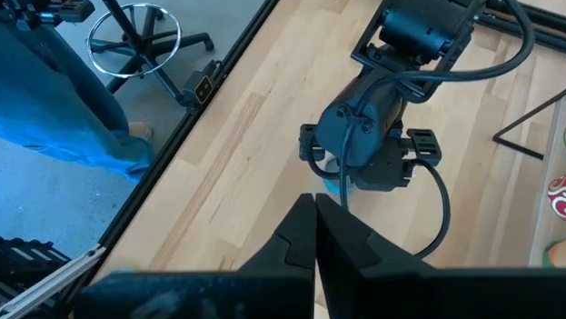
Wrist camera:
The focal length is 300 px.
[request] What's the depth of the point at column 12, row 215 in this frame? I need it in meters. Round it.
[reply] 1.36 m
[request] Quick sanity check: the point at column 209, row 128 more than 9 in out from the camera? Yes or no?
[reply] yes
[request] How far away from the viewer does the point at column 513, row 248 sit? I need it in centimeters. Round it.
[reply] 47 cm
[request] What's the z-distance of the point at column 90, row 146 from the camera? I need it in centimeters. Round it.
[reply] 94 cm
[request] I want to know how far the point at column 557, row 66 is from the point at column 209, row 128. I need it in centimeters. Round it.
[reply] 71 cm
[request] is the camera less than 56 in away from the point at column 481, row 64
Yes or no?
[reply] yes
